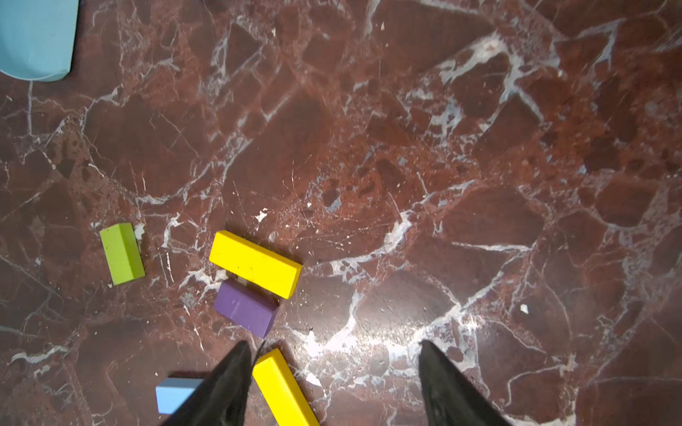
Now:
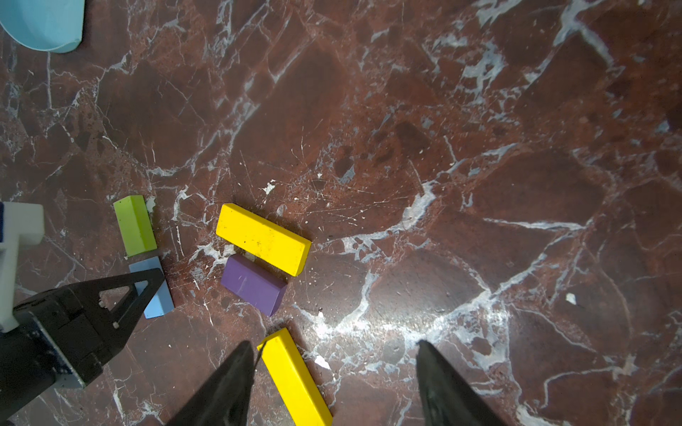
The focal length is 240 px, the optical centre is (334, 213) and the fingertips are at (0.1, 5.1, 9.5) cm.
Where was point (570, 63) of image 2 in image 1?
[512, 117]
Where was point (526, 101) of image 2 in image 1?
[481, 146]
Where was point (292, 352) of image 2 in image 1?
[284, 371]
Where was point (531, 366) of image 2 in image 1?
[496, 369]
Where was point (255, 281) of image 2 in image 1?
[248, 304]
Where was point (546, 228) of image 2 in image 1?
[501, 250]
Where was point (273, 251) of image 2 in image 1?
[265, 275]
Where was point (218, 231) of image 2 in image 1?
[211, 257]
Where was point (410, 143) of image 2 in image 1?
[388, 178]
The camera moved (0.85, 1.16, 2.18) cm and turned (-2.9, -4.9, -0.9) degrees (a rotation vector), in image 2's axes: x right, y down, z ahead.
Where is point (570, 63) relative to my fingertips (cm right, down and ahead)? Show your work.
Same point in image 1: (512, 117)
Lens distortion: small
With the camera's turn undone = (512, 117) rotated by (2.9, 4.9, 0.9) degrees = (553, 98)
Parallax in y = 98 - 63 = 35 px
Pixels from centre = 98 - 213 = -115 px
Depth = (focal length × move down - pixels from centre × move ahead) / parallax = (240 × 1.16 - (-115) × 2.18) / 35 = (278.4 - (-250.7)) / 35 = 529.1 / 35 = 15.1 cm
Right of the camera ≈ 14.9 cm
Down from the camera ≈ -8.8 cm
Offset = (right, down, depth) - fingertips = (14.9, -8.8, 15.1) - (0.1, 5.1, 9.5) = (14.8, -13.9, 5.6) cm
Would closing now pinch that exact spot? no
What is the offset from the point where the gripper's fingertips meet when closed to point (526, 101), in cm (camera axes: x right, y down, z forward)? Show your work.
Same point in image 1: (481, 146)
Lens distortion: small
With the camera's turn undone = (481, 146) rotated by (2.9, 4.9, 0.9) degrees = (515, 131)
Parallax in y = 131 - 101 = 30 px
Pixels from centre = 131 - 213 = -82 px
Depth = (focal length × move down - pixels from centre × move ahead) / parallax = (240 × 1.16 - (-82) × 2.18) / 30 = (278.4 - (-178.76)) / 30 = 457.16 / 30 = 15.2 cm
Right of the camera ≈ 12.3 cm
Down from the camera ≈ -6.6 cm
Offset = (right, down, depth) - fingertips = (12.3, -6.6, 15.2) - (0.1, 5.1, 9.5) = (12.2, -11.7, 5.7) cm
Would closing now pinch that exact spot? no
